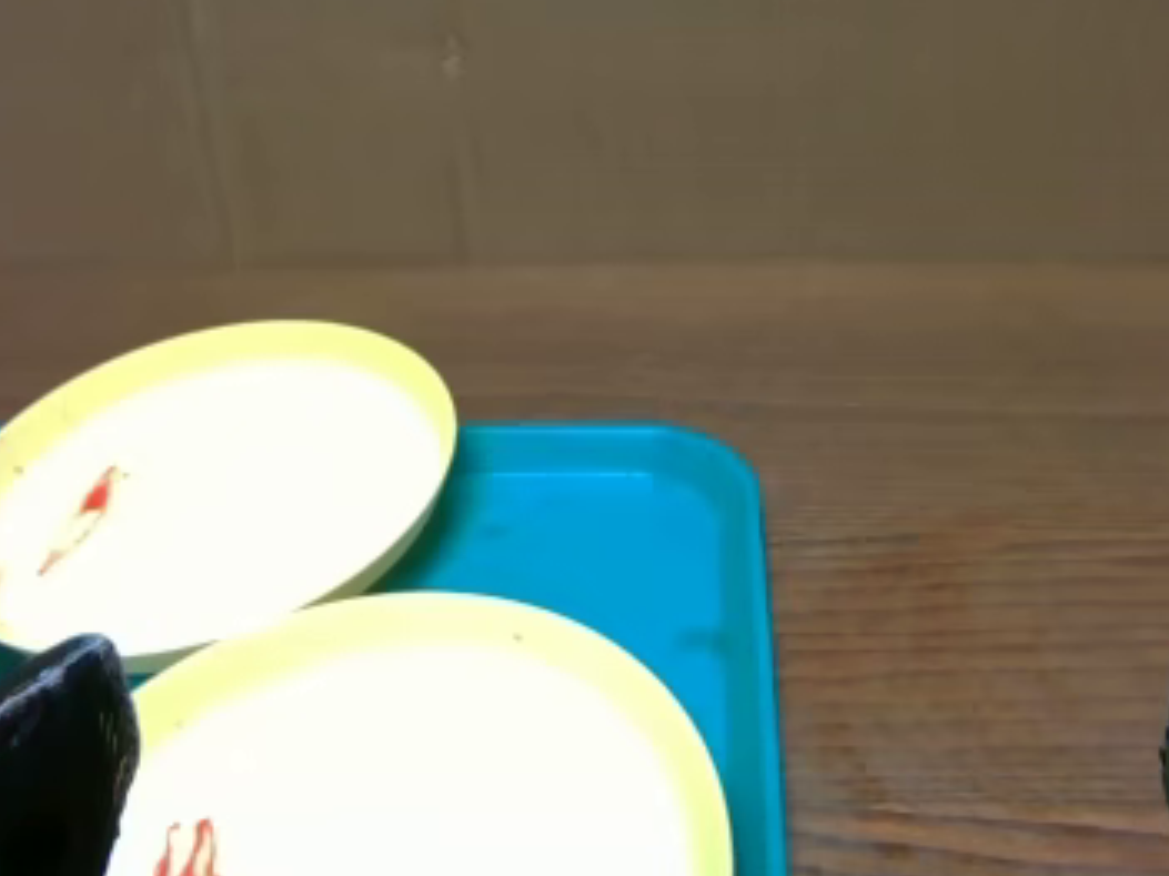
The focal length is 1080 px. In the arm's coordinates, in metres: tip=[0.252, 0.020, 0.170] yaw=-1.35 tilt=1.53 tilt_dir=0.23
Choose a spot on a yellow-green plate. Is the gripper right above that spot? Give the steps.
Yellow-green plate: pixel (424, 757)
Spot straight below the gripper: below the image
Gap right in the image ≈ -0.072 m
Gap up in the image ≈ 0.147 m
Image right, in the arm's axes = (cos(yaw), sin(yaw)) = (cos(-1.35), sin(-1.35)) = (0.219, -0.976)
Image up, in the arm's axes = (-sin(yaw), cos(yaw)) = (0.976, 0.219)
Move = gap right × image right + gap up × image up = -0.072 × (0.219, -0.976) + 0.147 × (0.976, 0.219) = (0.128, 0.102) m
Target = tip + move = (0.252, 0.020) + (0.128, 0.102) = (0.380, 0.122) m
Distance to move = √(0.128² + 0.102²) = 0.164 m
Lined up (within 0.02 m)? 0.164 ≥ 0.02, so no
